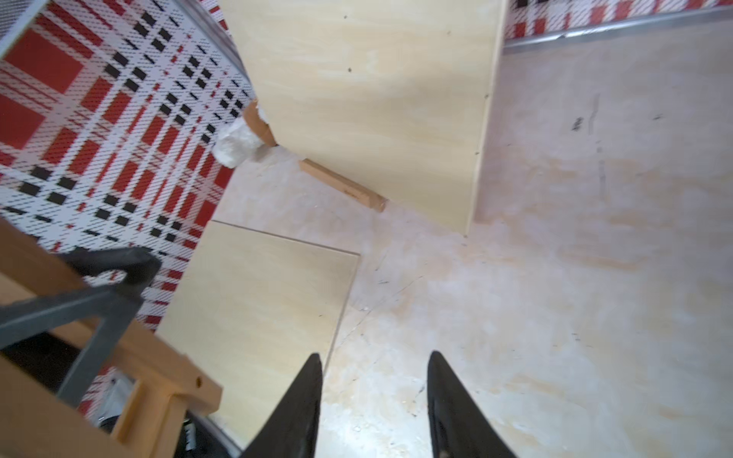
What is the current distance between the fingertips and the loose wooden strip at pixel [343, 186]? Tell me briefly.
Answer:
Approximately 352 millimetres.
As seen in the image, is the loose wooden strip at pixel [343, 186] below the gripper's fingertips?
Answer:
No.
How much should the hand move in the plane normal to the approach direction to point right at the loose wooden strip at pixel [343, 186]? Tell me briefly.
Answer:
Shift 47 millimetres left and 49 millimetres down.
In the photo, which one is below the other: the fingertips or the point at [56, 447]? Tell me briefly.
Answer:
The point at [56, 447] appears below the fingertips in the photo.
